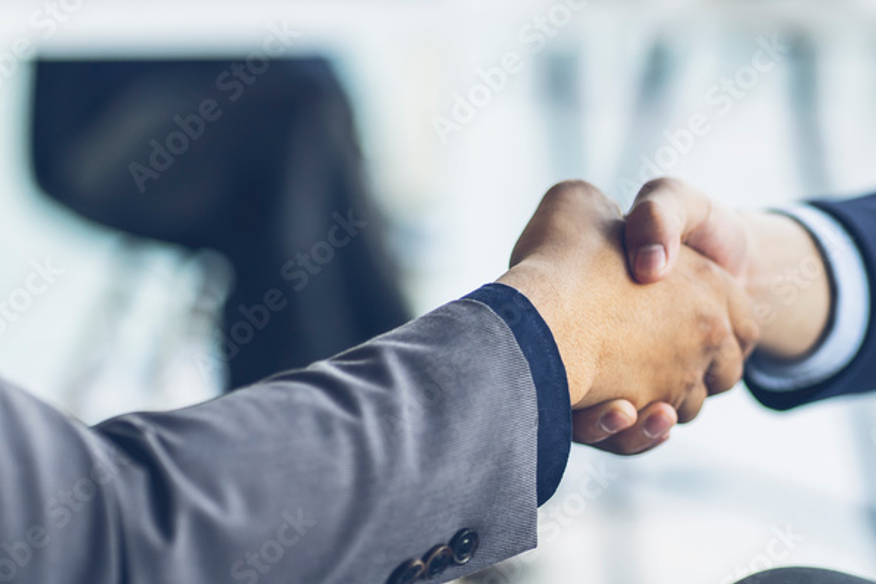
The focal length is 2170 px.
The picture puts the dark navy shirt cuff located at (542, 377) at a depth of 0.87 m.
